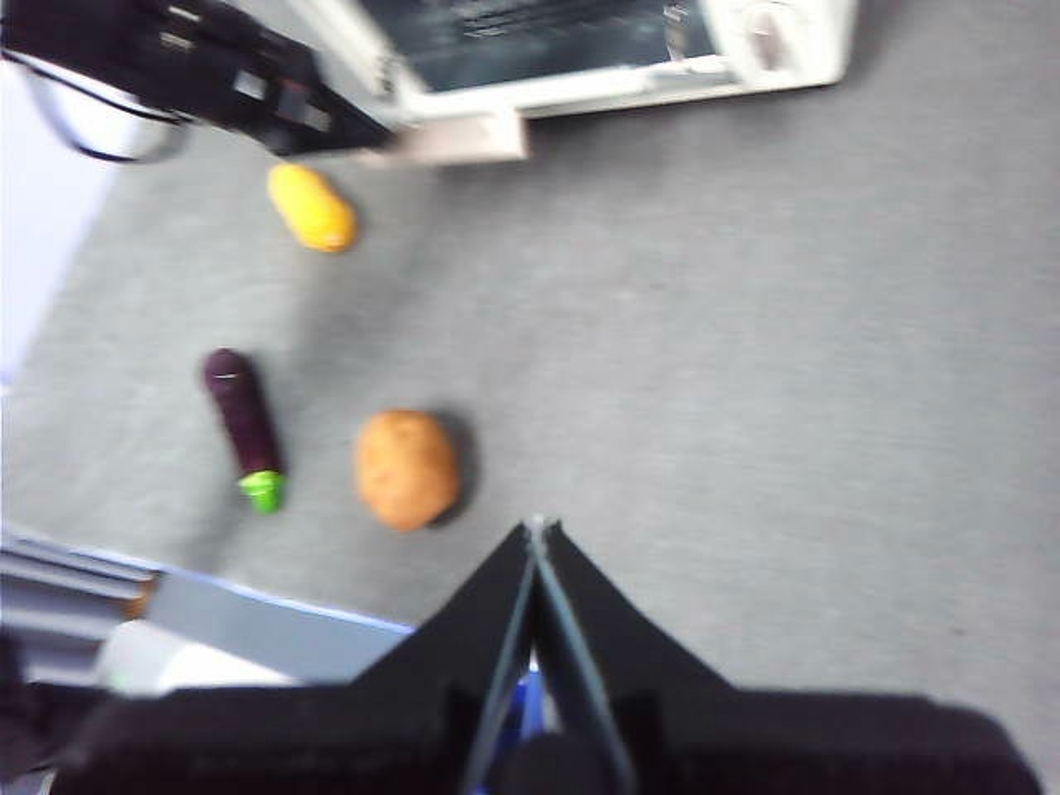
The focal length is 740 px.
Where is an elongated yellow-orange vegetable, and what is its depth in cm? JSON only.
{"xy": [315, 211], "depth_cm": 66.4}
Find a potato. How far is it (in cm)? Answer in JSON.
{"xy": [406, 472], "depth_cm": 48.2}
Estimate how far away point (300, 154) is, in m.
0.48
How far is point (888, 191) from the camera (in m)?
0.46
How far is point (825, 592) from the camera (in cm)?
39.1
